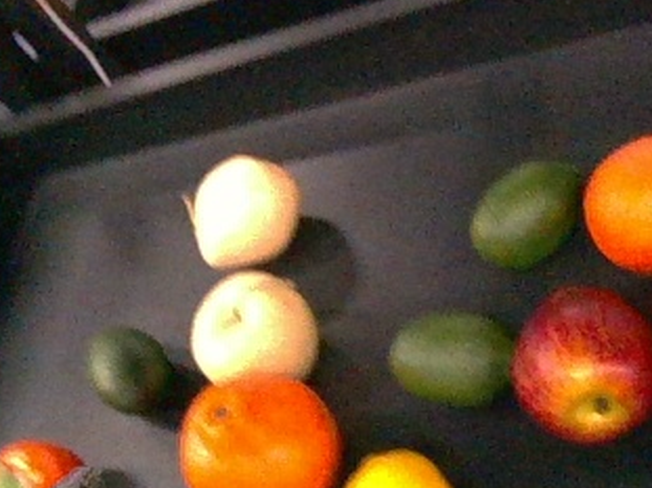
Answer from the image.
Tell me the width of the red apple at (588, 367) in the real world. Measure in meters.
around 0.081 m
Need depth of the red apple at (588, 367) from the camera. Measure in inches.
around 17.3 in
